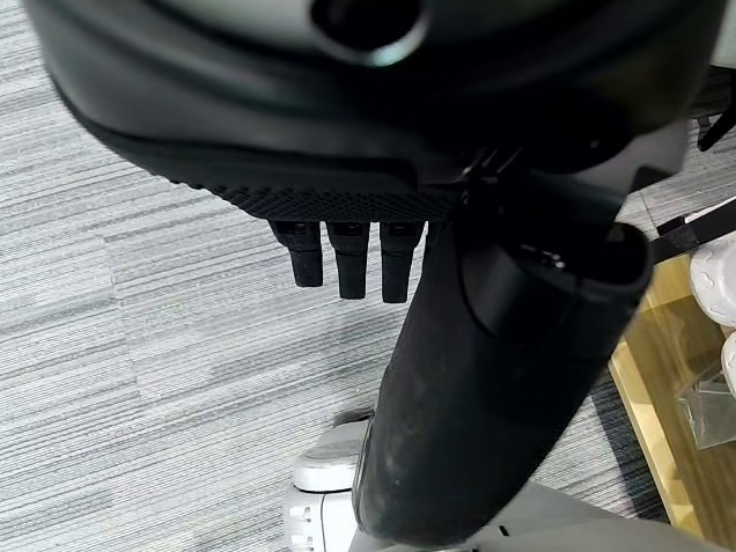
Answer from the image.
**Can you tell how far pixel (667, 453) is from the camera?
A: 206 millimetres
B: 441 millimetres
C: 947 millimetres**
B

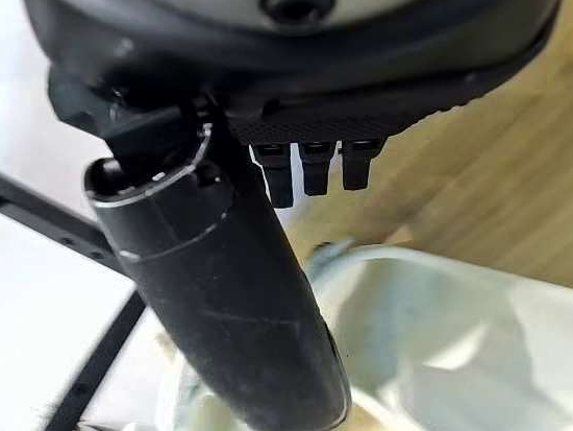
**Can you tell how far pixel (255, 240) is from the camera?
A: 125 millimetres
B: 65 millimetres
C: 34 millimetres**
B

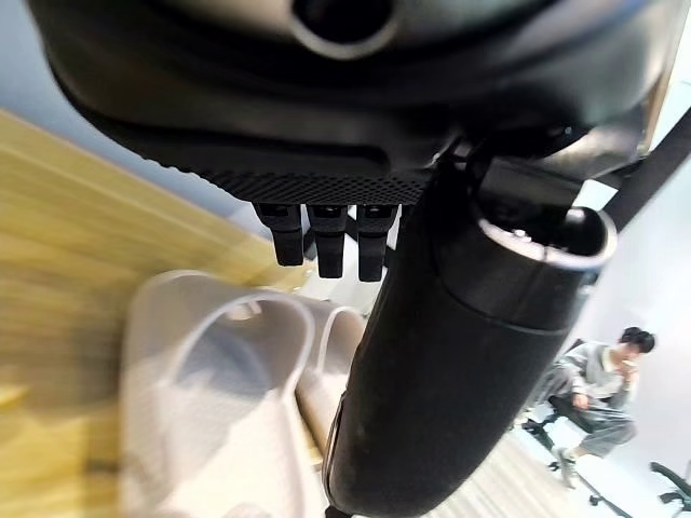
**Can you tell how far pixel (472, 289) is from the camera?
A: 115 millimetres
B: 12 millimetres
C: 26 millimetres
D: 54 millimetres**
D

